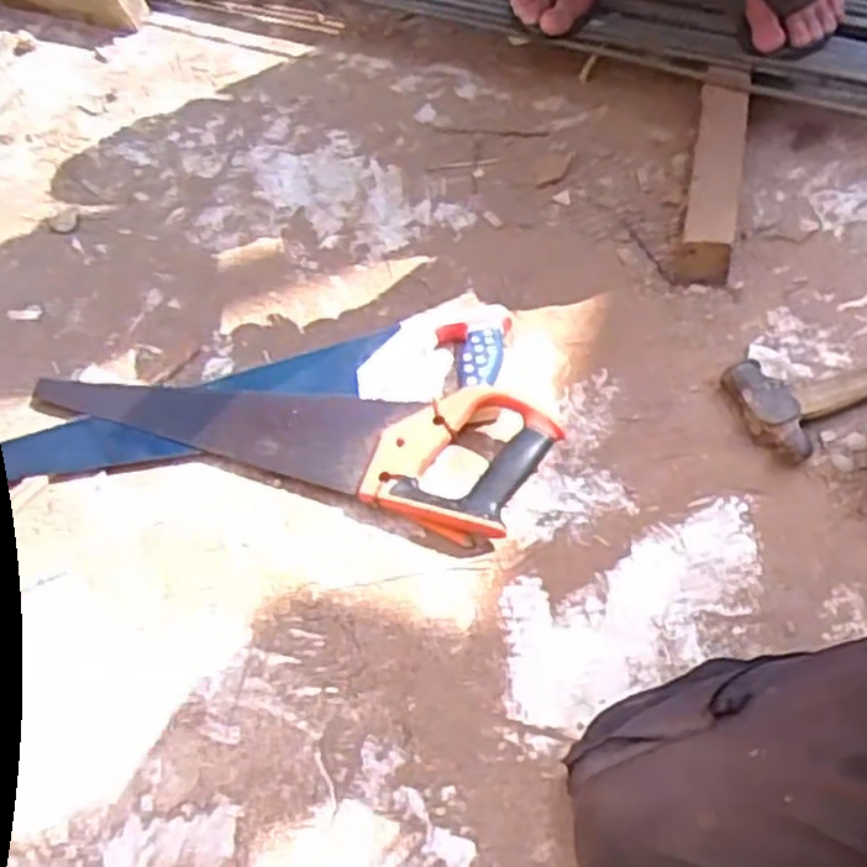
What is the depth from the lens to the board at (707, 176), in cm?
92.6
